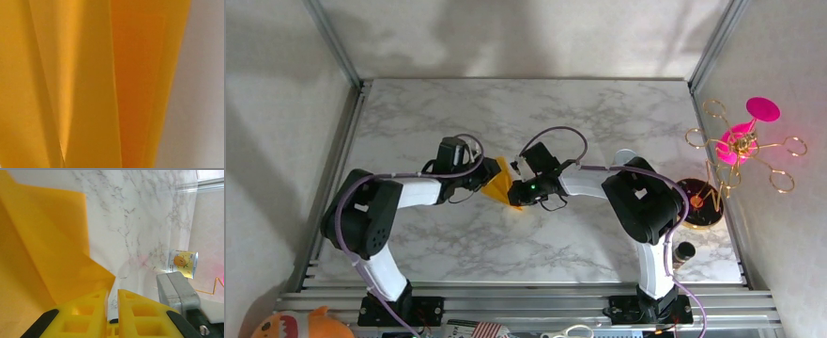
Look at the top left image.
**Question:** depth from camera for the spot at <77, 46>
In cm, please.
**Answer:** 8.4

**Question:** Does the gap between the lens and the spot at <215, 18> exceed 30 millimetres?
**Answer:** Yes.

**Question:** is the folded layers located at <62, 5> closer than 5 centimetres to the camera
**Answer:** No.

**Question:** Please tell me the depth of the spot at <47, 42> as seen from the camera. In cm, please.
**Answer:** 8.9

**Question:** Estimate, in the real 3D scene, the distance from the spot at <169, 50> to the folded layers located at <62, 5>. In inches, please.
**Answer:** 1.2

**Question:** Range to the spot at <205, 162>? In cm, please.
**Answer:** 7.6

